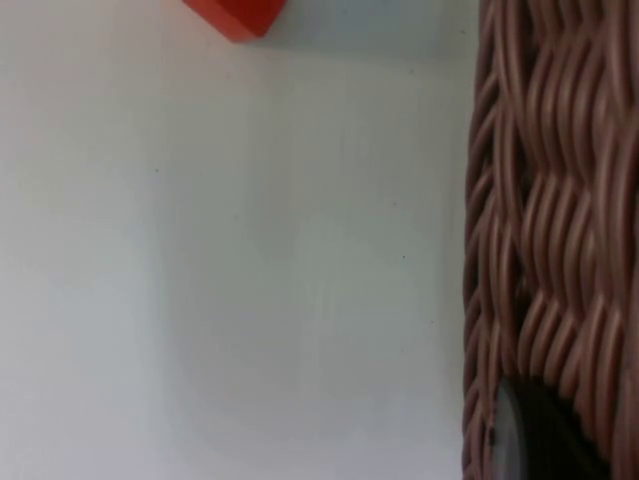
How much more remote from the camera is the surface at column 388, row 68 than the orange-red block near column 234, row 15?
~5.2 cm

The surface at column 431, row 160 — depth?
~23.5 cm

I need to know which of the surface at column 338, row 298 and the surface at column 54, row 193 is farther from the camera.
the surface at column 338, row 298

At what distance from the camera does the surface at column 460, row 133 appear?
~23.6 cm

